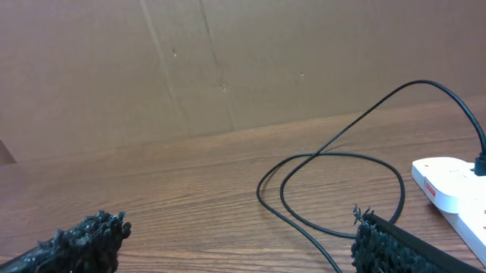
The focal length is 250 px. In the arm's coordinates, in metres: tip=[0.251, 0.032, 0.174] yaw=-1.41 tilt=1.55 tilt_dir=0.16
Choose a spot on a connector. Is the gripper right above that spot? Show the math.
Connector: pixel (480, 163)
Going straight down, the gripper lands: below the picture
Error right in the picture: about 0.222 m
Error up in the picture: about 0.141 m
Picture right, in the arm's axes = (cos(yaw), sin(yaw)) = (cos(-1.41), sin(-1.41)) = (0.160, -0.987)
Picture up, in the arm's axes = (-sin(yaw), cos(yaw)) = (0.987, 0.160)
Move = error right * picture right + error up * picture up = 0.222 * (0.160, -0.987) + 0.141 * (0.987, 0.160) = (0.175, -0.197) m
Goal = tip + move = (0.251, 0.032) + (0.175, -0.197) = (0.426, -0.165) m
Distance to move = sqrt(0.175^2 + (-0.197)^2) = 0.264 m
Lined up (within 0.02 m)? 0.264 >= 0.02, so no
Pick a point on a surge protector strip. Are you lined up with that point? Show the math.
Surge protector strip: pixel (452, 186)
Going straight down, the gripper lands: below the picture
Error right in the picture: about 0.195 m
Error up in the picture: about 0.135 m
Picture right, in the arm's axes = (cos(yaw), sin(yaw)) = (cos(-1.41), sin(-1.41)) = (0.160, -0.987)
Picture up, in the arm's axes = (-sin(yaw), cos(yaw)) = (0.987, 0.160)
Move = error right * picture right + error up * picture up = 0.195 * (0.160, -0.987) + 0.135 * (0.987, 0.160) = (0.164, -0.171) m
Goal = tip + move = (0.251, 0.032) + (0.164, -0.171) = (0.415, -0.139) m
Distance to move = sqrt(0.164^2 + (-0.171)^2) = 0.237 m
Lined up (within 0.02 m)? 0.237 >= 0.02, so no
